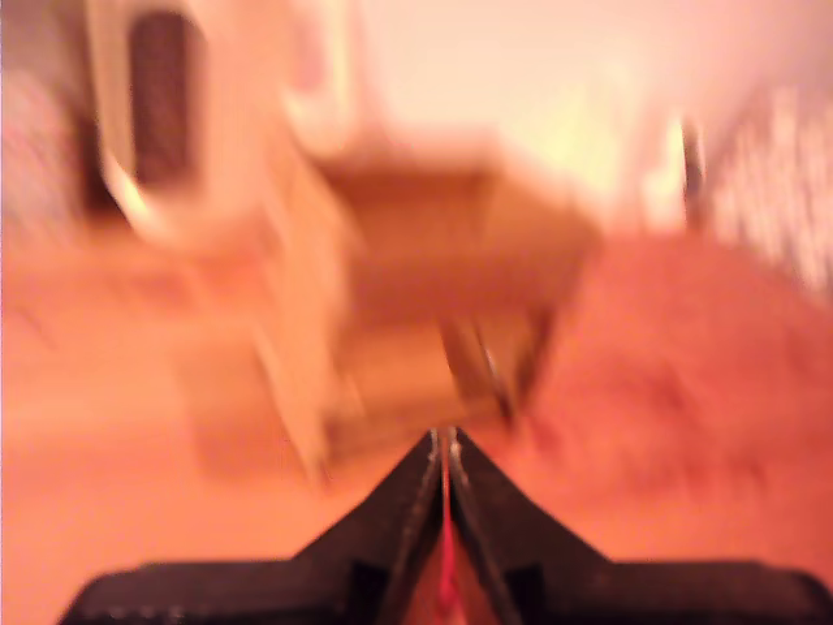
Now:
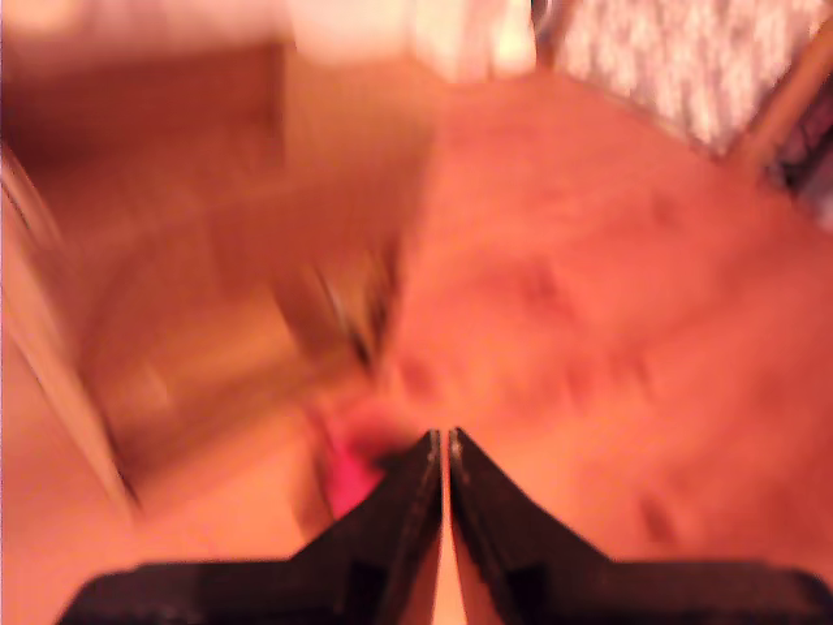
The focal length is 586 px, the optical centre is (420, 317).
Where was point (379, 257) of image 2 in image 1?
[537, 320]
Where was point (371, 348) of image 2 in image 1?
[515, 403]
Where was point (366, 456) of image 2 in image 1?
hidden
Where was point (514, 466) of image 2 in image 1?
[627, 526]
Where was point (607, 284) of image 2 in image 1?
[731, 400]
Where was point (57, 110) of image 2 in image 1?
[343, 191]
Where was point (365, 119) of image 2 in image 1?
[542, 220]
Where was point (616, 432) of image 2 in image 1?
[727, 522]
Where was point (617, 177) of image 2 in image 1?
[750, 315]
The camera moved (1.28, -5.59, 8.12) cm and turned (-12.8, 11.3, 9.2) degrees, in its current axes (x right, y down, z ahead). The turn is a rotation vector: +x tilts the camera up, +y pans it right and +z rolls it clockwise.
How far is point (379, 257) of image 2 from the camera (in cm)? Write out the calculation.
In image 1: (537, 320)
Lens distortion: small
Without the rotation = (537, 320) rotated by (12.8, -11.3, -9.2) degrees = (410, 179)
Disparity in y = 179 - 257 = -78 px
Pixels from centre = 179 - 317 = -138 px
Depth = (focal length * move down - pixels from centre * move ahead) / disparity = (586 * (-5.59) - (-138) * 8.12) / (-78) = (-3275.74 - (-1120.56)) / (-78) = -2155.18 / (-78) = 27.6 cm
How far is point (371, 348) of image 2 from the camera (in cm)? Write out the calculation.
In image 1: (515, 403)
Lens distortion: small
Without the rotation = (515, 403) rotated by (12.8, -11.3, -9.2) degrees = (400, 264)
Disparity in y = 264 - 348 = -84 px
Pixels from centre = 264 - 317 = -53 px
Depth = (focal length * move down - pixels from centre * move ahead) / disparity = (586 * (-5.59) - (-53) * 8.12) / (-84) = (-3275.74 - (-430.36)) / (-84) = -2845.38 / (-84) = 33.9 cm
